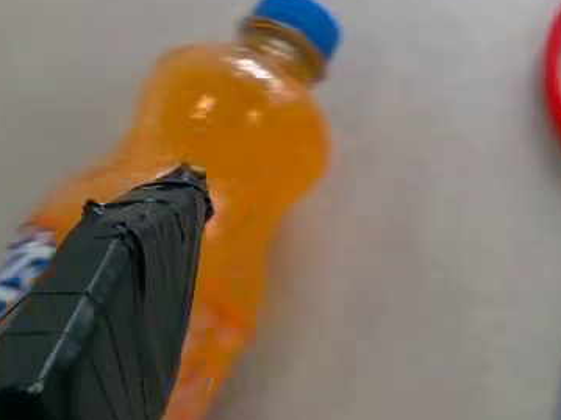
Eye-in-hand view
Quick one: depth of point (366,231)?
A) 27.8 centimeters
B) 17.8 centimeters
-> B)
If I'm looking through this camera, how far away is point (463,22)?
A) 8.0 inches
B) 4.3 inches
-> A)
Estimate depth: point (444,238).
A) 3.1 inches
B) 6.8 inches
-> B)
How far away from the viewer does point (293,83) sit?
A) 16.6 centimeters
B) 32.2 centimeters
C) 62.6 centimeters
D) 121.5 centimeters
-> A)
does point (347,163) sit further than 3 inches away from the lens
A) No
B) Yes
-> B)
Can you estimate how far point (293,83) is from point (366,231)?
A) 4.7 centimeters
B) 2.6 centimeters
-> A)
